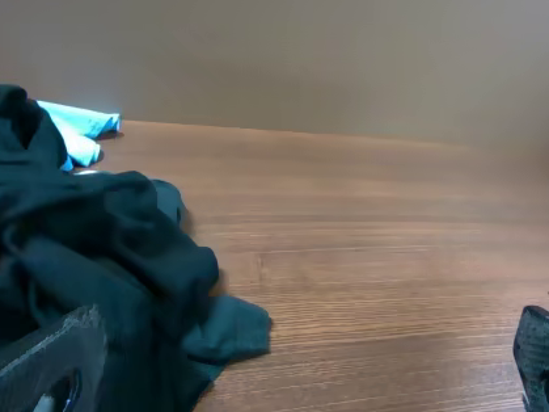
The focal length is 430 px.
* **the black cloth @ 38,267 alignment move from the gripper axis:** Left 0.129 m, then down 0.053 m.
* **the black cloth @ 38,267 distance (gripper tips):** 0.165 m.
